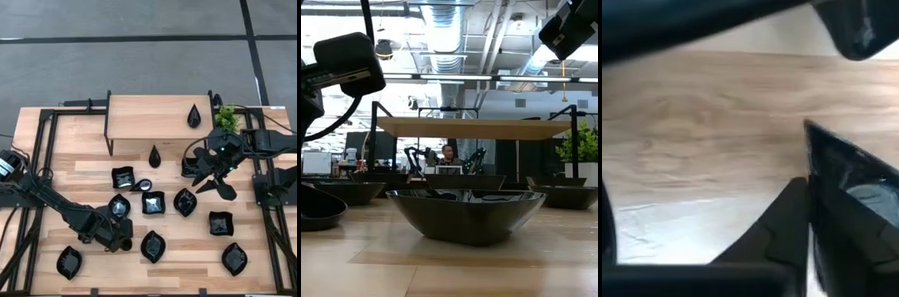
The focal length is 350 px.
How much greater is the camera distance to the surface at (785,71) than to the surface at (736,283)?
a: 3.4 centimetres b: 6.4 centimetres c: 1.8 centimetres d: 0.9 centimetres
Answer:
b
Guess how far the surface at (824,20) is from the lens.
a: 4.6 centimetres b: 9.1 centimetres
Answer:
b
How far does the surface at (680,251) sit from the surface at (736,283)?
a: 3.6 centimetres b: 8.7 centimetres c: 13.6 centimetres d: 5.6 centimetres
Answer:
b
Which is more close to camera, the surface at (680,251) or the surface at (611,147)?
a: the surface at (680,251) b: the surface at (611,147)
Answer:
b
